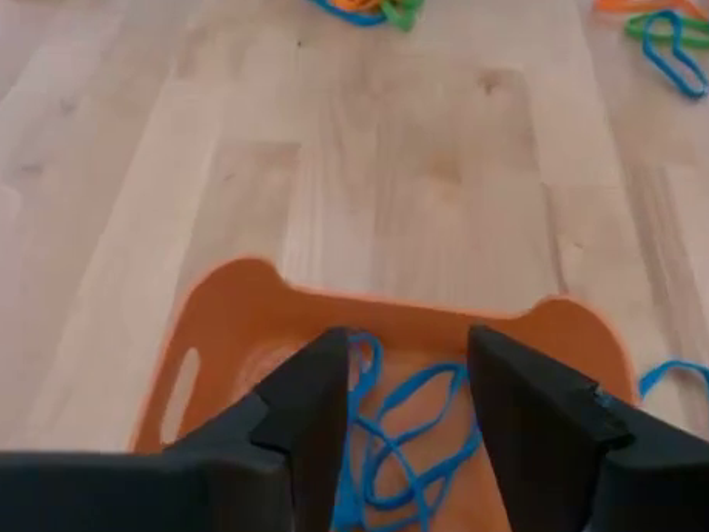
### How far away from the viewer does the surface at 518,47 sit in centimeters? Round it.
34 cm

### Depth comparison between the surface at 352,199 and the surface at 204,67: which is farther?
the surface at 204,67

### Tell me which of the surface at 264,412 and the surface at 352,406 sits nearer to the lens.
the surface at 264,412

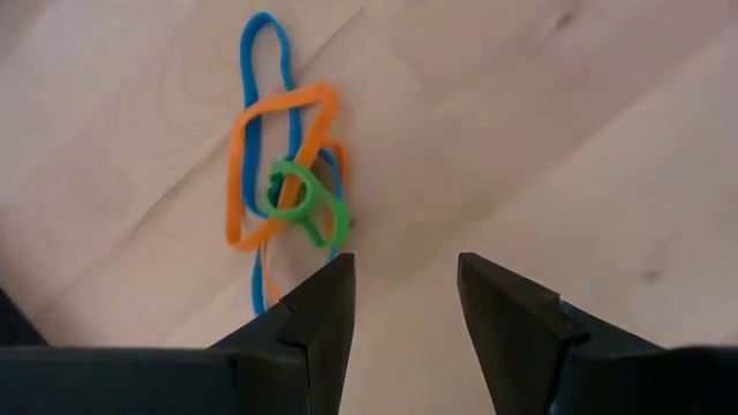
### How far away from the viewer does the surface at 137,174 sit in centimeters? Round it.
16 cm

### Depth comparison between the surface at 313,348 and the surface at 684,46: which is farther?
the surface at 684,46

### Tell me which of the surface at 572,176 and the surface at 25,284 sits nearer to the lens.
the surface at 572,176

